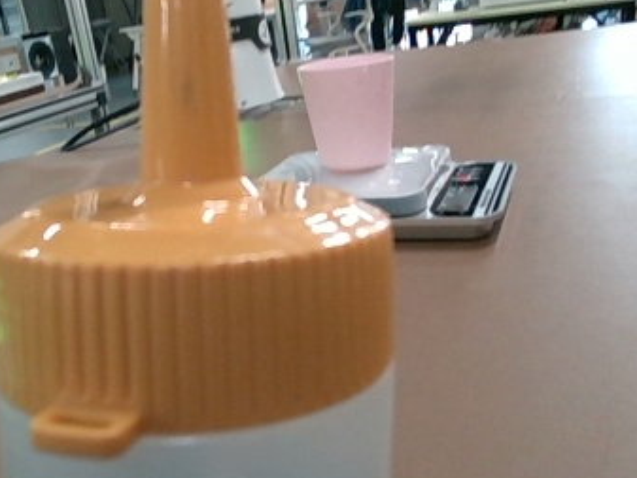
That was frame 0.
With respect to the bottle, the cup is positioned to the right in the frame.
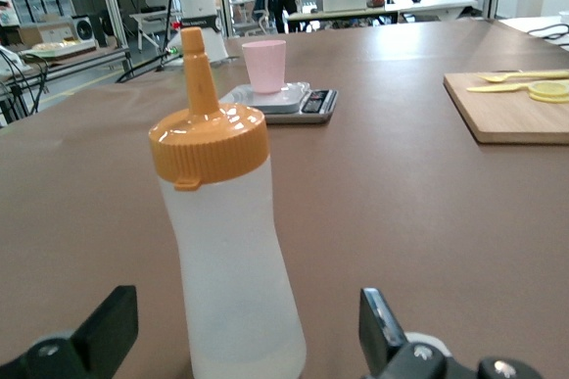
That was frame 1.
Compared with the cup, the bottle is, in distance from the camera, closer.
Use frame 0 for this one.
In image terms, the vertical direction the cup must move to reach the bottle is down.
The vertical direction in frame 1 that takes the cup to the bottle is down.
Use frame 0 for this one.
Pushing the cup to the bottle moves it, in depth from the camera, closer
